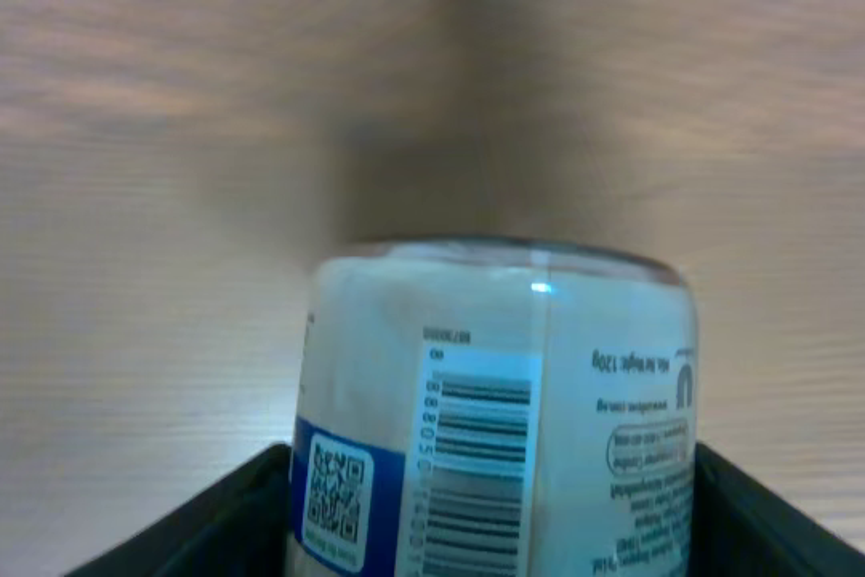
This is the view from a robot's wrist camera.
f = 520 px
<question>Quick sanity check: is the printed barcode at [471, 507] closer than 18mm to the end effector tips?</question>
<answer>No.</answer>
